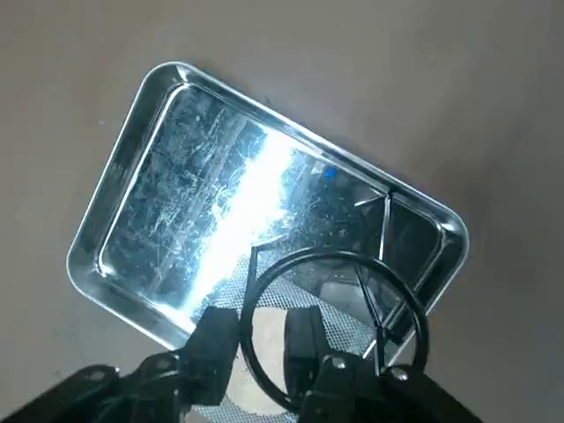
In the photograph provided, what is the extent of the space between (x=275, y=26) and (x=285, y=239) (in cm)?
15.8

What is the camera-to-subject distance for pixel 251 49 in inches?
9.95

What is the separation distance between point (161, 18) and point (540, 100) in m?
0.280

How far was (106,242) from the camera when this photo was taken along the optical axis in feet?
0.957

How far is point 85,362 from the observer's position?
1.022 feet

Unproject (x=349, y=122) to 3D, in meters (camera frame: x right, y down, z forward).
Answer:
(0.047, -0.068, 0.249)

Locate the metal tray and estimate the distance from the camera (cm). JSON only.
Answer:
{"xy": [132, 176], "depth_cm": 27.9}

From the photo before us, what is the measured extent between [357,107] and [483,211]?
0.386 ft

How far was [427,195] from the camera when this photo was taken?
248 millimetres

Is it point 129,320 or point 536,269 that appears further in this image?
point 129,320

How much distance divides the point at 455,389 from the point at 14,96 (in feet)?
1.422

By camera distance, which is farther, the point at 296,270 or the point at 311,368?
the point at 296,270

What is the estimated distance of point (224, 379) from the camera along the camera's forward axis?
109 millimetres

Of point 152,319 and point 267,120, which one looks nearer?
point 267,120

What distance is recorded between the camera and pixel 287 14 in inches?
9.67

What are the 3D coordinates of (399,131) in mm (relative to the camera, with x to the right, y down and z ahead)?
(83, -60, 245)

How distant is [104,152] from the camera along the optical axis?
282mm

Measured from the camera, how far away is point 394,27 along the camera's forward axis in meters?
0.237
